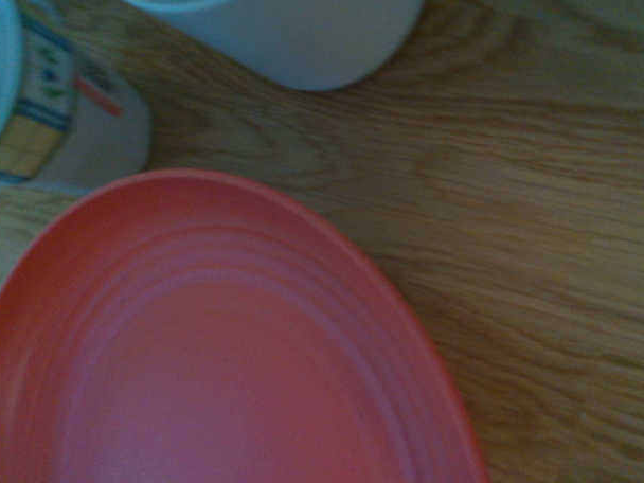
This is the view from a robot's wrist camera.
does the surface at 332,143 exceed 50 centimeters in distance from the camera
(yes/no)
no
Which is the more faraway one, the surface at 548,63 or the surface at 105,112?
surface at 105,112
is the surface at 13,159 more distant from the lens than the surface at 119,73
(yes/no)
no
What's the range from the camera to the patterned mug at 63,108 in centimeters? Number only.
24.2
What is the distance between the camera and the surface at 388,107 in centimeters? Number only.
24.9
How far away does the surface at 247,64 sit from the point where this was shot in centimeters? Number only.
23.4
